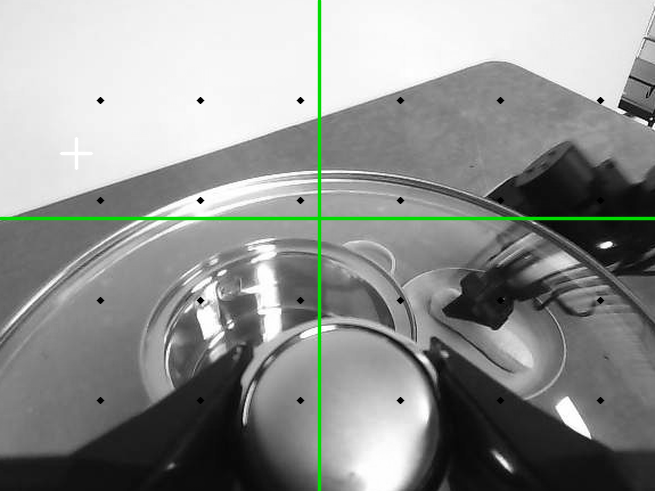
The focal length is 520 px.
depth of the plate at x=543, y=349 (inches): 23.0
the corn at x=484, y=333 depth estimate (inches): 23.0
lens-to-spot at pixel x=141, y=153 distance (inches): 33.6
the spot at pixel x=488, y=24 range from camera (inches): 44.0
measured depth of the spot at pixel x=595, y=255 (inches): 18.5
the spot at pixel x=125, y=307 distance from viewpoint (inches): 8.2
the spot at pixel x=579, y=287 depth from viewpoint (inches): 8.0
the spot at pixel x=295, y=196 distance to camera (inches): 9.1
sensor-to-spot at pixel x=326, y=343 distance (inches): 4.3
